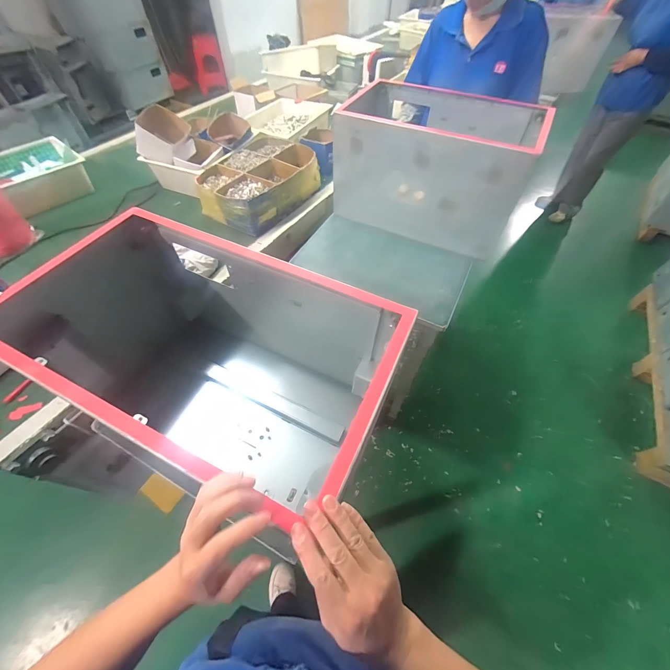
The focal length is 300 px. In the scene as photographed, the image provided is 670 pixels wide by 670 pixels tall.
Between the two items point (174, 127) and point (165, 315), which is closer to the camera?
point (165, 315)

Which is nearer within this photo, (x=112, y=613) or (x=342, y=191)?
(x=112, y=613)

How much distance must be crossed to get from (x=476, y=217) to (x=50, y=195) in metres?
1.373

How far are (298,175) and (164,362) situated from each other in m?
0.732

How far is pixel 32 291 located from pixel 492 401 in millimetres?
1628

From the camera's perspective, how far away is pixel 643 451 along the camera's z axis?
4.275 feet

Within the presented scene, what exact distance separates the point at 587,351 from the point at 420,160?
156.3 centimetres

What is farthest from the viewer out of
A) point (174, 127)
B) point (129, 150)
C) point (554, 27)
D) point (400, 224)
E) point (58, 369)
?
point (554, 27)

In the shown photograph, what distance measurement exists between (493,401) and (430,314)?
916 mm

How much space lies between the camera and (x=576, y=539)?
1071 millimetres

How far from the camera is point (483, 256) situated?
0.902 meters

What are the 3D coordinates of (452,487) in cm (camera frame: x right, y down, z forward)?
(47.9, 62.3, 124.3)

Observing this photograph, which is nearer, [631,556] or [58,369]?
[58,369]

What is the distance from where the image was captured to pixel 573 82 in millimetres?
1724

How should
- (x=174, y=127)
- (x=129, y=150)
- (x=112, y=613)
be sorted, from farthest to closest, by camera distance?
(x=129, y=150), (x=174, y=127), (x=112, y=613)

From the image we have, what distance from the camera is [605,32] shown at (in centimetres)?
154.8

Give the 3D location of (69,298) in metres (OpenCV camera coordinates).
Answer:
(-0.425, -0.058, 0.487)

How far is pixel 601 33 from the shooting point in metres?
1.549

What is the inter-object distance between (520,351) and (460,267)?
3.003ft

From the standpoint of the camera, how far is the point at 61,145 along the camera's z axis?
1.180 meters

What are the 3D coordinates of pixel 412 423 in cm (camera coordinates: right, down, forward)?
(34.5, 39.7, 136.5)

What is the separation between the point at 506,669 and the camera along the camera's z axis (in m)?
0.976

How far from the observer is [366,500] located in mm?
1217
